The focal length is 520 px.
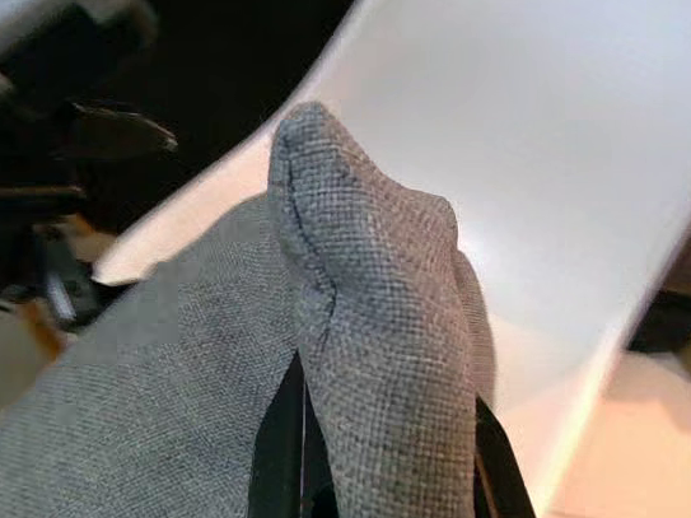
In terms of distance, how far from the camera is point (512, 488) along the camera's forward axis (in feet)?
0.216

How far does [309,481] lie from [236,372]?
0.050 metres

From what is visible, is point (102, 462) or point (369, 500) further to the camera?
point (102, 462)

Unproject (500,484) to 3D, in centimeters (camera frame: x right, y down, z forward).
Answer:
(1.9, 2.8, 6.5)

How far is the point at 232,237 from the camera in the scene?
14.9 centimetres

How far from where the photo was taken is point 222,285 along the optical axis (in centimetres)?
13.2

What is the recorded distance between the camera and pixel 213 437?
0.102m

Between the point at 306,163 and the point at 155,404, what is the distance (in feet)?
0.222

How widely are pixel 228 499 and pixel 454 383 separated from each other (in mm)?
55

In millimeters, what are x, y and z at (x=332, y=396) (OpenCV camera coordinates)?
(-2, 17, 65)

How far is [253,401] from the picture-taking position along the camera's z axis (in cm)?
10.6

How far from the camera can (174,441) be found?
103 mm

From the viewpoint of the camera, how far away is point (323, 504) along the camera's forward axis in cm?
6.5

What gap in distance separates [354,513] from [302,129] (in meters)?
0.051

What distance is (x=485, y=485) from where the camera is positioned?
0.065 m

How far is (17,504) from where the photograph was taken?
0.104m

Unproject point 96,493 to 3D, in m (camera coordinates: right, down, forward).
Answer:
(-0.049, 0.046, 0.099)

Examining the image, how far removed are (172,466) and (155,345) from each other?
0.031 metres

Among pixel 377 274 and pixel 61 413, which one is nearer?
pixel 377 274

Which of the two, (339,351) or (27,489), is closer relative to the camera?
(339,351)
